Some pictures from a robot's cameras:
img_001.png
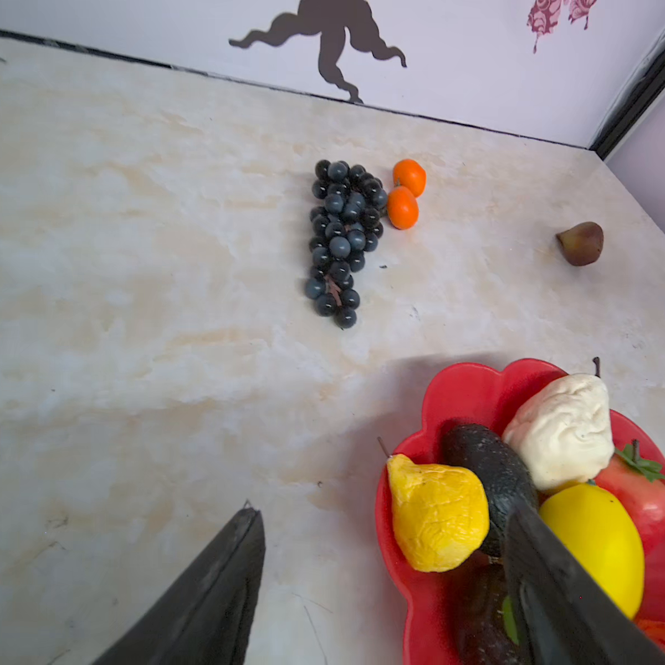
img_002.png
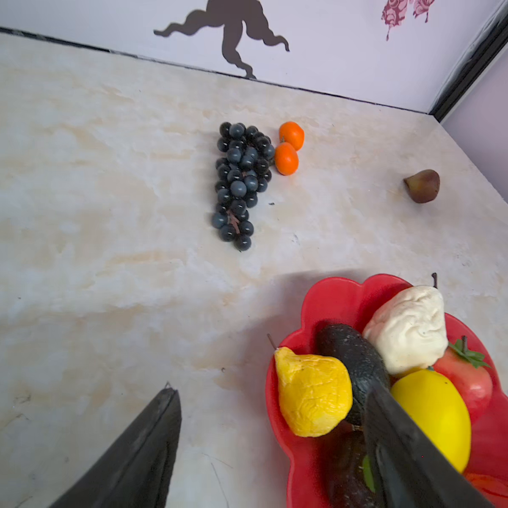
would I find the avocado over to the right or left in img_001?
right
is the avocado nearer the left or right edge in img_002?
right
